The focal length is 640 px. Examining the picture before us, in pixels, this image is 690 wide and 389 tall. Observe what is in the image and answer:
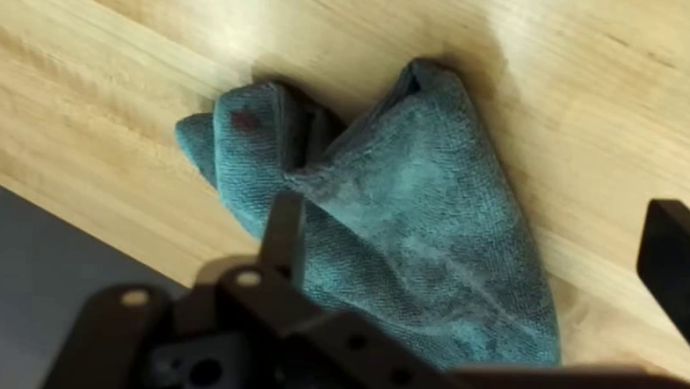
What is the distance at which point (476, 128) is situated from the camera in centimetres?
25.9

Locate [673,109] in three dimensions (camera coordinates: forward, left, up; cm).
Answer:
(23.5, -12.1, 3.1)

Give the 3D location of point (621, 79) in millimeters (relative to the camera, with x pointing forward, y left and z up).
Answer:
(235, -102, 42)

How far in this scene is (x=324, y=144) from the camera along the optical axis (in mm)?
300

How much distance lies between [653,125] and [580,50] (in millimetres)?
42

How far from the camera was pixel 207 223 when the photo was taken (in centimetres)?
42.6

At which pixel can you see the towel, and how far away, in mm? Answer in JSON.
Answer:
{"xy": [431, 194], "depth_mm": 279}

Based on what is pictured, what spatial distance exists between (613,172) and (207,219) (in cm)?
25.6

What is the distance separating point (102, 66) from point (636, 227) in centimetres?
28.3

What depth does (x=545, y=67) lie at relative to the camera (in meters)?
0.244

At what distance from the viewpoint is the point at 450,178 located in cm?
27.0

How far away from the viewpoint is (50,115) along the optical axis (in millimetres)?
408

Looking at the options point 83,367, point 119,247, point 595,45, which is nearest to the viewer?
point 83,367

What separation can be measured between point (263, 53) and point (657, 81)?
16.8 centimetres

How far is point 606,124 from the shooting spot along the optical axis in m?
0.250

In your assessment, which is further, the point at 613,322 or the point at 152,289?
the point at 613,322

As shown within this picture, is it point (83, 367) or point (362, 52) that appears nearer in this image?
point (83, 367)

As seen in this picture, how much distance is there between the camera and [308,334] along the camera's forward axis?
0.093 m
